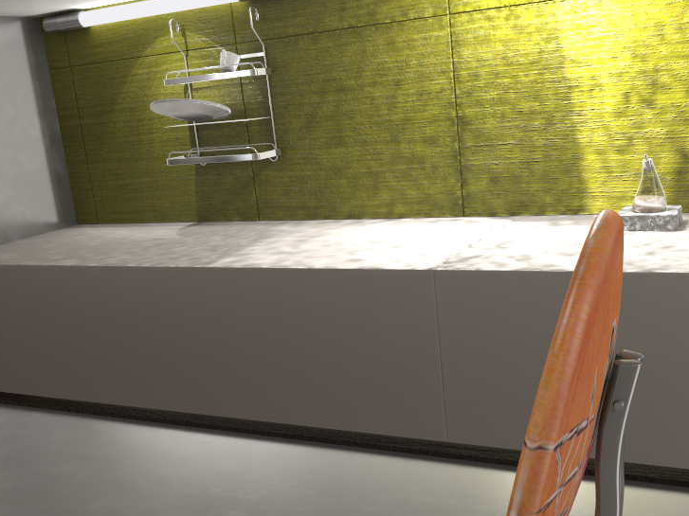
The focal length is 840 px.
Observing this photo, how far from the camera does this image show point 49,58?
2224 millimetres

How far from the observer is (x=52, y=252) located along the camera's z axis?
1.90 meters

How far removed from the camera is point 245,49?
1940 millimetres

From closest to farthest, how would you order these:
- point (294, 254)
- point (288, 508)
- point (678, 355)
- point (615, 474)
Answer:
point (615, 474), point (288, 508), point (678, 355), point (294, 254)

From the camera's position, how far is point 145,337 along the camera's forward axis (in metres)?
1.66

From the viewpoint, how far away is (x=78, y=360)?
1762 millimetres

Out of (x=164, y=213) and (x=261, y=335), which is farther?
(x=164, y=213)

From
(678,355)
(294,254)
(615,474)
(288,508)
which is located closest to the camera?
(615,474)

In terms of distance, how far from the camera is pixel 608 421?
1.14ft

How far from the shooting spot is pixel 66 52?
7.19 feet

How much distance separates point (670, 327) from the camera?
1.18 meters

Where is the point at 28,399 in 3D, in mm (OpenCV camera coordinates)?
(-289, 130, 771)

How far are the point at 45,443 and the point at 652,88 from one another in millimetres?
1281

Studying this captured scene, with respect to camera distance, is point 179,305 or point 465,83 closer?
point 179,305

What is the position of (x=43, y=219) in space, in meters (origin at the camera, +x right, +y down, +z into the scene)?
(-0.79, -0.10, 2.21)

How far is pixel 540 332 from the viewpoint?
1271 millimetres

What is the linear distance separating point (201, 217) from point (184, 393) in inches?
23.5

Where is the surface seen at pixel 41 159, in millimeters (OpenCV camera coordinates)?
(-788, -256, 2209)

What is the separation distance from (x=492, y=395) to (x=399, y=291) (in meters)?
0.22

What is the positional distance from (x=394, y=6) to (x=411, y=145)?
0.94 ft

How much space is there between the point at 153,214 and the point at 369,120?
0.67 metres

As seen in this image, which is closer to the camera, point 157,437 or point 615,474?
point 615,474

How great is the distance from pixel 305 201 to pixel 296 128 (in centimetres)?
17
